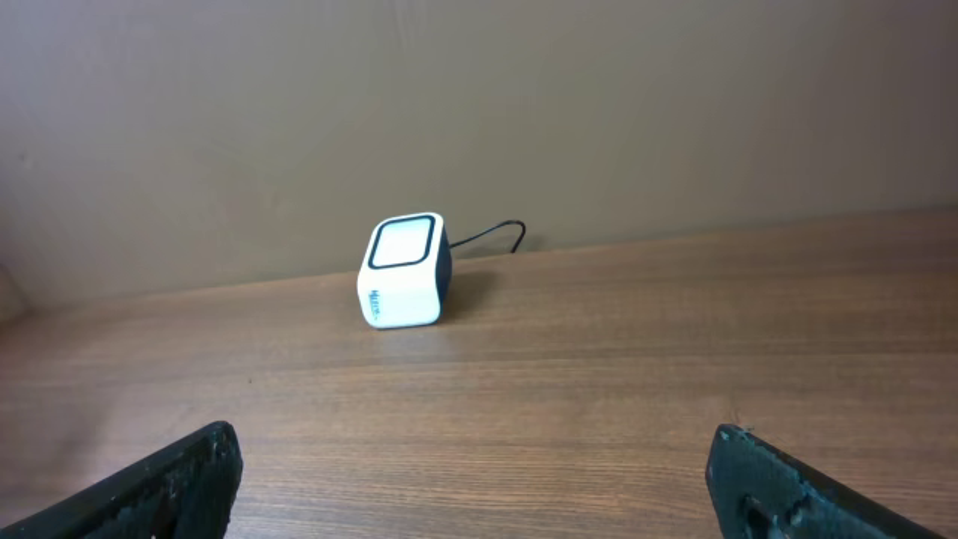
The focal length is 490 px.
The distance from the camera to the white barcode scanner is 52.4 centimetres.
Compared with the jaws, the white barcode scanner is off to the left.
